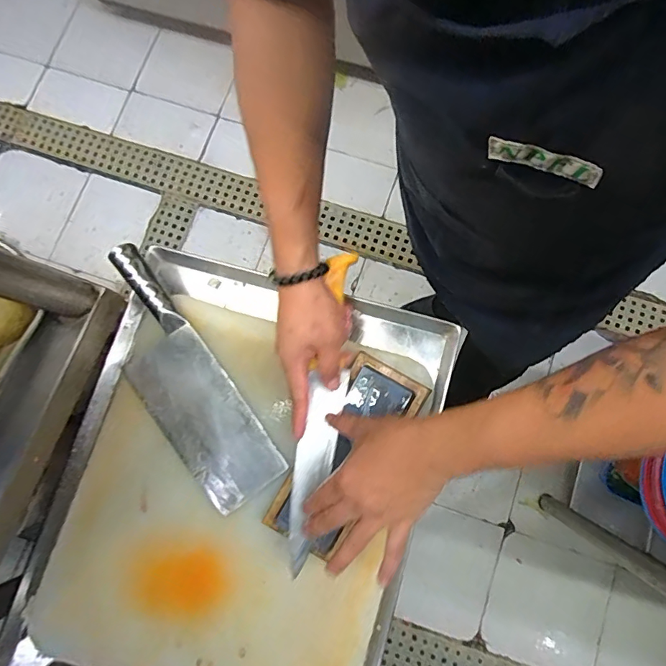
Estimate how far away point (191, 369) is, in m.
0.488
